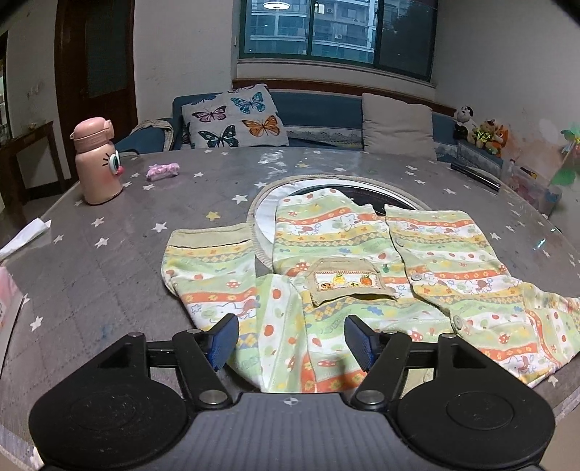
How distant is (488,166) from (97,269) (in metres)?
2.17

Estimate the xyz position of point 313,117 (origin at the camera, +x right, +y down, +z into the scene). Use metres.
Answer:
(0.141, -0.973, 1.745)

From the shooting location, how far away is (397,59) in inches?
84.21

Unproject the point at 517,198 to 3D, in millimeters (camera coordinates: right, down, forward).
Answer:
(634, -157, 552)

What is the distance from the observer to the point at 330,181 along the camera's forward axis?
1.566 feet

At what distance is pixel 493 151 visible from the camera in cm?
154.2

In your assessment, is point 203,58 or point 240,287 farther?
point 203,58

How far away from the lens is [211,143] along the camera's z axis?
4.648ft

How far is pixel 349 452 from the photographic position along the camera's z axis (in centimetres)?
4.1

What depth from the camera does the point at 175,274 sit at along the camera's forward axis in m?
0.25

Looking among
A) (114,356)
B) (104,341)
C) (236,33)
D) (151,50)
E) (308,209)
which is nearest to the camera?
(114,356)

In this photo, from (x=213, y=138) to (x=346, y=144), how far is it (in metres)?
0.95

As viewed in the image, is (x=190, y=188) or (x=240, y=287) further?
(x=190, y=188)

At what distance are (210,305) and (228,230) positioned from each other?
0.410ft

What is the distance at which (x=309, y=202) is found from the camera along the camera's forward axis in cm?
39.0

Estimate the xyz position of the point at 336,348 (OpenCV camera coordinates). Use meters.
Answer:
(0.033, 0.072, 0.195)

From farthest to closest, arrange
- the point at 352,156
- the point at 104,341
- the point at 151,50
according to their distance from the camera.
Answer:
the point at 151,50, the point at 352,156, the point at 104,341

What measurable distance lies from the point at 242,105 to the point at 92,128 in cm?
139.2

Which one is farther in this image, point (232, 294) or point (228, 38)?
point (228, 38)

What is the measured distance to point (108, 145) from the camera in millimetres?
356

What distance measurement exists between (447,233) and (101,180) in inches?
22.36

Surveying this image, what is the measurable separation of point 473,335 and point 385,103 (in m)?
1.93

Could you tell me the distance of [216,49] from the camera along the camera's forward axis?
58.29 inches
